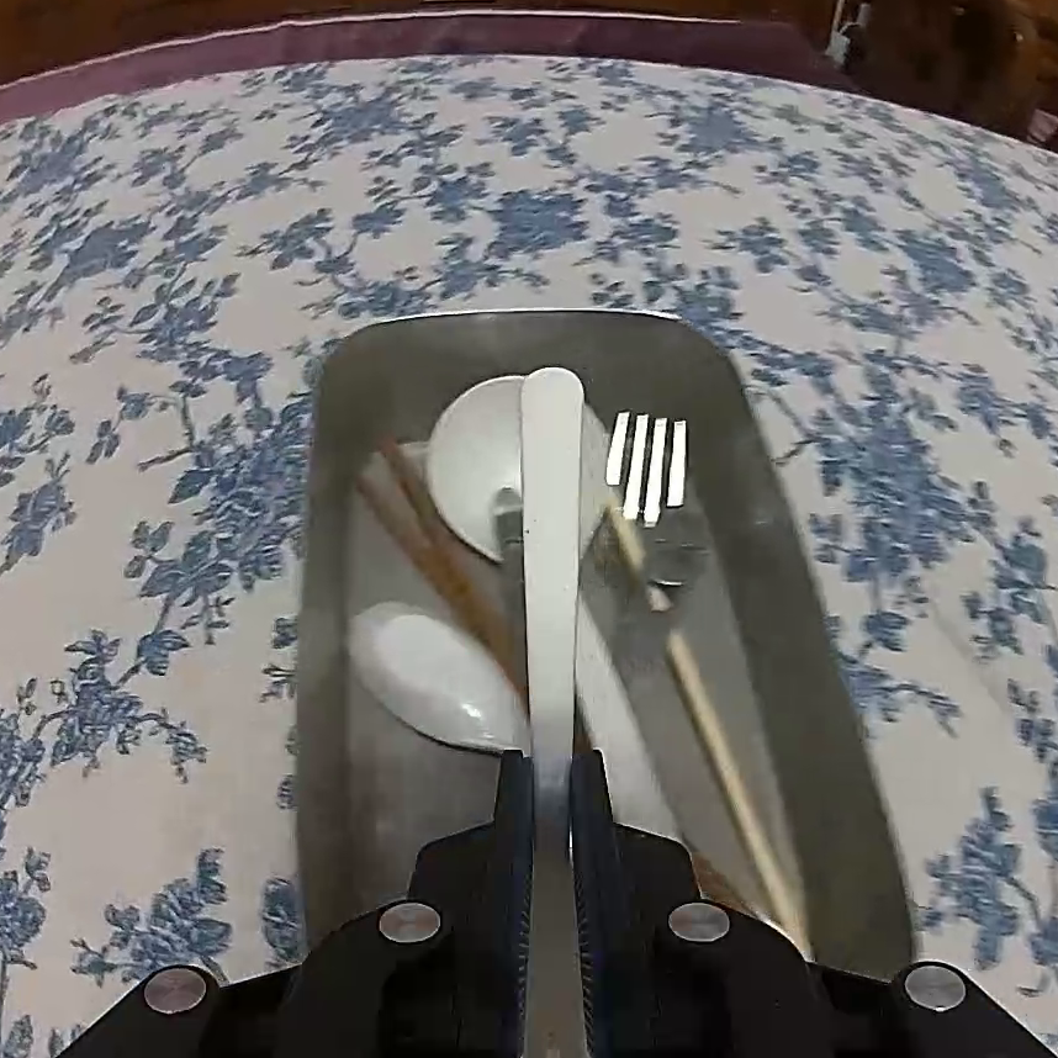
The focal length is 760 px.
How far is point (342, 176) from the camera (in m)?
0.362
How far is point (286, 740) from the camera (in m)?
0.199
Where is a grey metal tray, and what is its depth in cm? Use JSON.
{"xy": [379, 791], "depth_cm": 19.3}
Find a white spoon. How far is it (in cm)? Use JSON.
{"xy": [427, 673], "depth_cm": 19.7}
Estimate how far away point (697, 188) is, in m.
0.379
